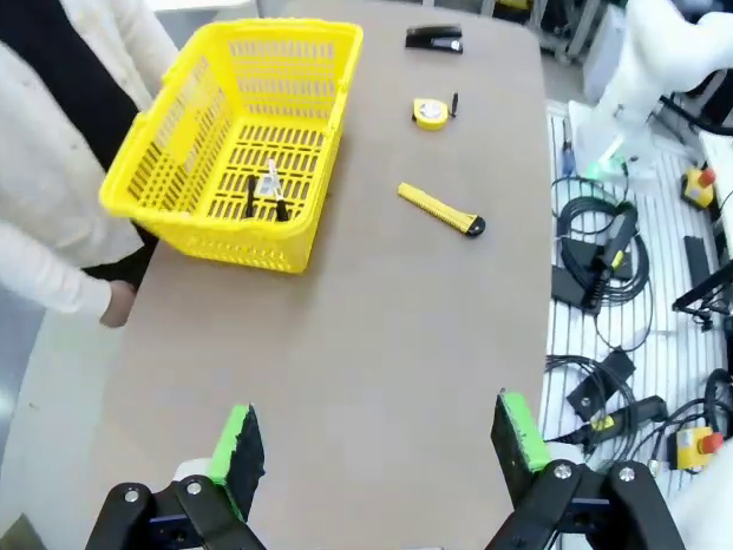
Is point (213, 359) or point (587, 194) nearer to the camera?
point (213, 359)

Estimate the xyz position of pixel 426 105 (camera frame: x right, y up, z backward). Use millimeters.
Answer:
(105, 294, -699)

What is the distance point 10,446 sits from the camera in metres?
1.237

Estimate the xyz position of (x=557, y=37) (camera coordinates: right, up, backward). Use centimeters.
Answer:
(109.3, 135.5, -200.4)

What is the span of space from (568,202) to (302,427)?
68.3 cm

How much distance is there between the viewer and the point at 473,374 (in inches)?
21.27

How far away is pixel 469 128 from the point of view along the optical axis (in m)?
0.706

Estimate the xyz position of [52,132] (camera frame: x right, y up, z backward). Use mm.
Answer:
(-422, 193, -442)

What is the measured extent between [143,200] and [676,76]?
2.825ft

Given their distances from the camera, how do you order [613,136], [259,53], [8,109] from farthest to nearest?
[613,136]
[259,53]
[8,109]

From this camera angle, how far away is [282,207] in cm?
61.9

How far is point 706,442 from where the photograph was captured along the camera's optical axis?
0.535 metres

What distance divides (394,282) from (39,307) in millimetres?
1762

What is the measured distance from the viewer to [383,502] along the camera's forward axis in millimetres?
475

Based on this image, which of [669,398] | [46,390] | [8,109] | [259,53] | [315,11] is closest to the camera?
[8,109]

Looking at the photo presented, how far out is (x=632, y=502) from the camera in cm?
8.4

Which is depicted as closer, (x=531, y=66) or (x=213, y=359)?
(x=213, y=359)

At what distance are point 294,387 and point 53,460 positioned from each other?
1.452 metres

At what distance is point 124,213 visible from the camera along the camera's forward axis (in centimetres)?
41.9

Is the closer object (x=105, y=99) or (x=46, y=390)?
(x=105, y=99)

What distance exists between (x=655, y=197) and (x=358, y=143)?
705mm

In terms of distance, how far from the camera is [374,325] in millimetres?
567

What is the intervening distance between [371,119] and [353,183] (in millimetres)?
140
